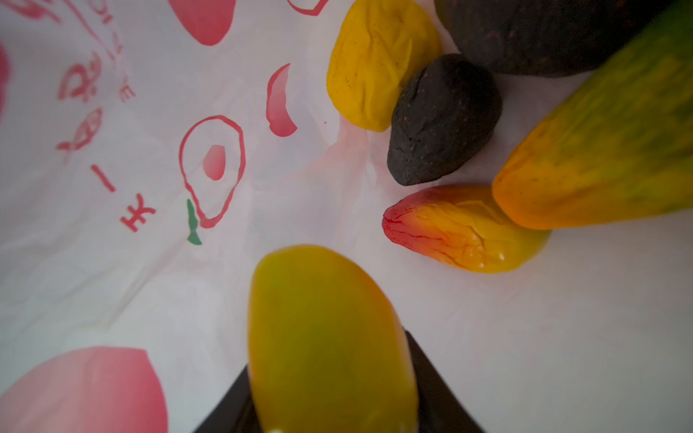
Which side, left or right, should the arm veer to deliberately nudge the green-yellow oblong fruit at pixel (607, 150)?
right
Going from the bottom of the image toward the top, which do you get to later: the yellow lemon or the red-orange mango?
the yellow lemon
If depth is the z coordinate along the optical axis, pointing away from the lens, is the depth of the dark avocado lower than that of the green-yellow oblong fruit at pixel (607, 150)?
no
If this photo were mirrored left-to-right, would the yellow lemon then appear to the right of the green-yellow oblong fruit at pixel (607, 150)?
yes
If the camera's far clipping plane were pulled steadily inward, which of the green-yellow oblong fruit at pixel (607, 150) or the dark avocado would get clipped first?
the dark avocado
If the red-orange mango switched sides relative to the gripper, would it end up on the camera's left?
yes
